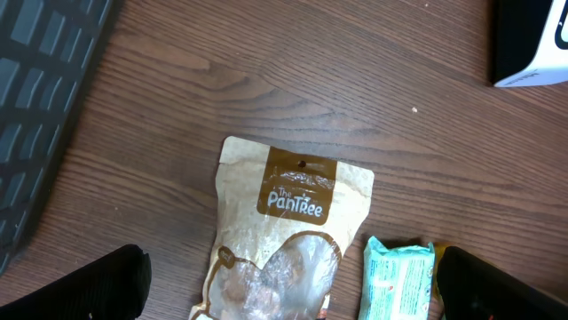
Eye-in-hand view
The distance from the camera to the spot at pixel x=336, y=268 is 29 cm.
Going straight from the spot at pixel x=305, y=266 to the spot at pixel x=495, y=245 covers 23 cm.
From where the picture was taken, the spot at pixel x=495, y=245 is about 34 cm away.
